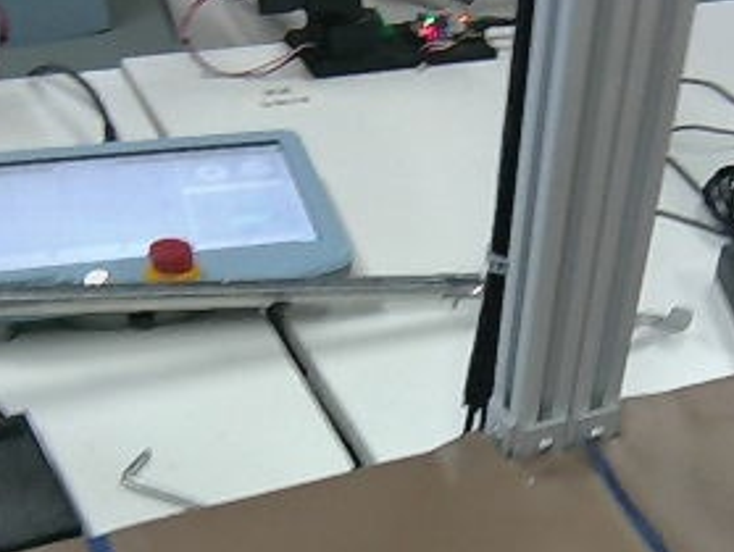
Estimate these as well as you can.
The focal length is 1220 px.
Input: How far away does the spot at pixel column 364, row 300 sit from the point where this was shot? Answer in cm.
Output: 87.2 cm
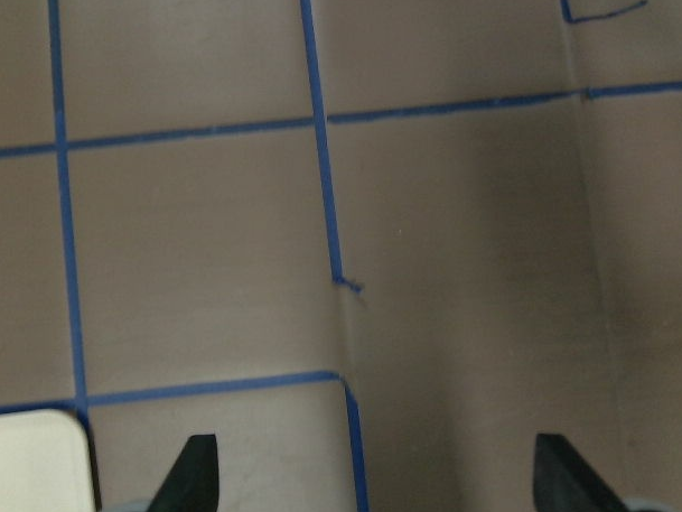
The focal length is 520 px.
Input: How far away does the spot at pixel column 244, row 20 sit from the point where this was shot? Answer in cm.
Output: 49.6 cm
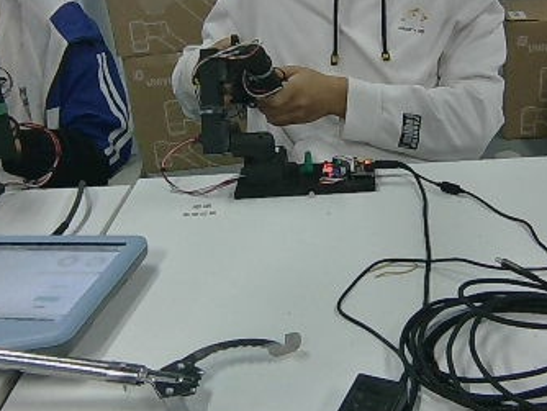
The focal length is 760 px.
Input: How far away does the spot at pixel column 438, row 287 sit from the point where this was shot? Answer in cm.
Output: 81.7 cm
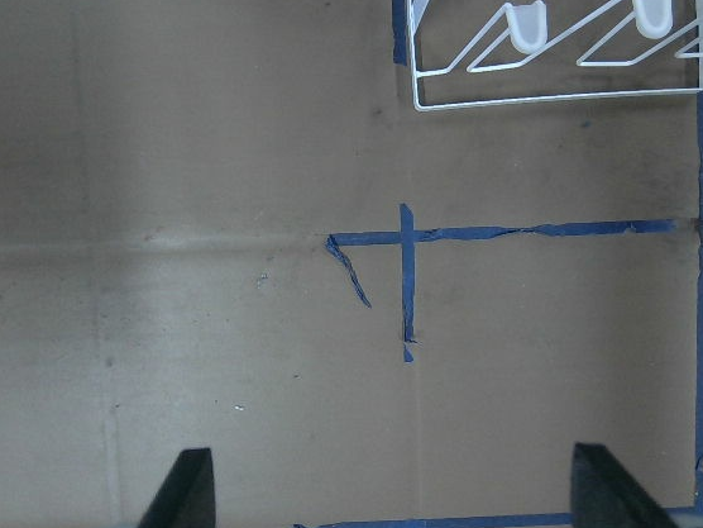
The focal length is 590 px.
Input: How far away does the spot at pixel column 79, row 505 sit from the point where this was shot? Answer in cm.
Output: 49.2 cm
